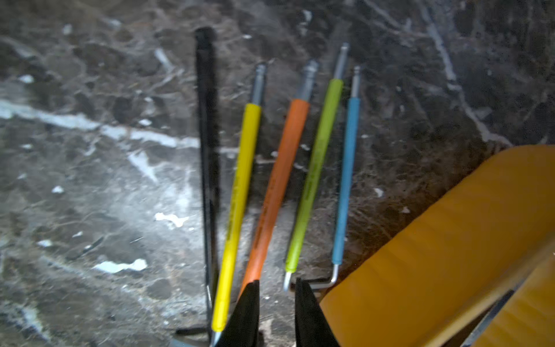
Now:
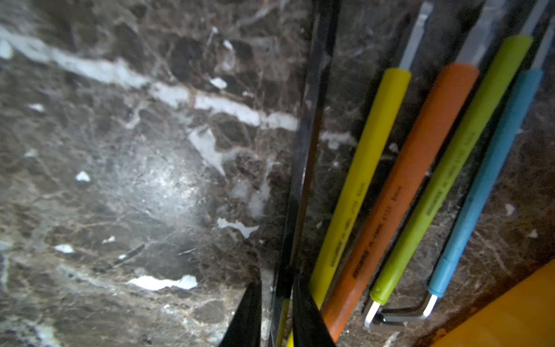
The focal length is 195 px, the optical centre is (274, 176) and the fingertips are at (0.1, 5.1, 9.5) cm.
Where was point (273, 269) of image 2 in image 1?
[204, 250]
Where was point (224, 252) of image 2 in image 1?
[164, 239]
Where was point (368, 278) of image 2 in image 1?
[266, 247]
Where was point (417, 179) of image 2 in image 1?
[284, 173]
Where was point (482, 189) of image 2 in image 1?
[345, 178]
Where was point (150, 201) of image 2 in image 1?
[105, 203]
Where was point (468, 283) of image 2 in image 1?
[366, 253]
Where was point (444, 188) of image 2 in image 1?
[313, 179]
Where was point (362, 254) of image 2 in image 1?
[259, 230]
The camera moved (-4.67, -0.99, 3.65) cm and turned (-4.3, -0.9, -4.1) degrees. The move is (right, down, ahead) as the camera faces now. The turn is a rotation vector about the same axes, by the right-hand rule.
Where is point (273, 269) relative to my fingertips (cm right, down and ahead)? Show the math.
Same point in image 1: (204, 250)
Lens distortion: small
Corrected for the turn = (204, 250) rotated by (4.3, 0.9, 4.1) degrees = (205, 228)
Parallax in x = 205 - 273 = -68 px
Pixels from centre = 205 - 274 = -69 px
Depth = (focal length × move right - pixels from centre × move ahead) / parallax = (195 × (-4.67) - (-69) × 3.65) / (-68) = (-910.65 - (-251.85)) / (-68) = -658.8 / (-68) = 9.7 cm
Right of the camera ≈ -0.1 cm
Down from the camera ≈ 4.3 cm
Offset = (right, down, depth) - fingertips = (-0.1, 4.3, 9.7) - (0.1, 5.1, 9.5) = (-0.2, -0.8, 0.2) cm
Between the fingers? yes
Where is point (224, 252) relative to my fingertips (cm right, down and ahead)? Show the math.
Same point in image 1: (164, 239)
Lens distortion: small
Corrected for the turn = (164, 239) rotated by (4.3, 0.9, 4.1) degrees = (167, 215)
Parallax in x = 167 - 224 = -57 px
Pixels from centre = 167 - 274 = -107 px
Depth = (focal length × move right - pixels from centre × move ahead) / parallax = (195 × (-4.67) - (-107) × 3.65) / (-57) = (-910.65 - (-390.55)) / (-57) = -520.1 / (-57) = 9.1 cm
Right of the camera ≈ -2.4 cm
Down from the camera ≈ 3.3 cm
Offset = (right, down, depth) - fingertips = (-2.4, 3.3, 9.1) - (0.1, 5.1, 9.5) = (-2.5, -1.8, -0.4) cm
Between the fingers? maybe
